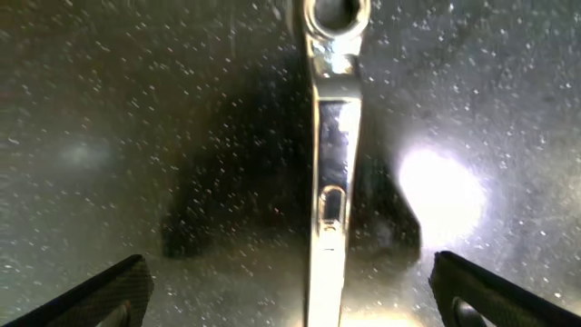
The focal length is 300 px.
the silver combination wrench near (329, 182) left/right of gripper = right
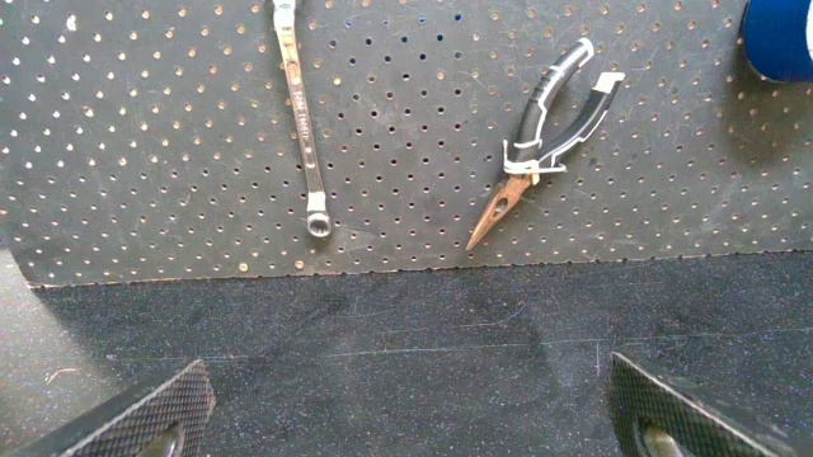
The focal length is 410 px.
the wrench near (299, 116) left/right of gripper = left
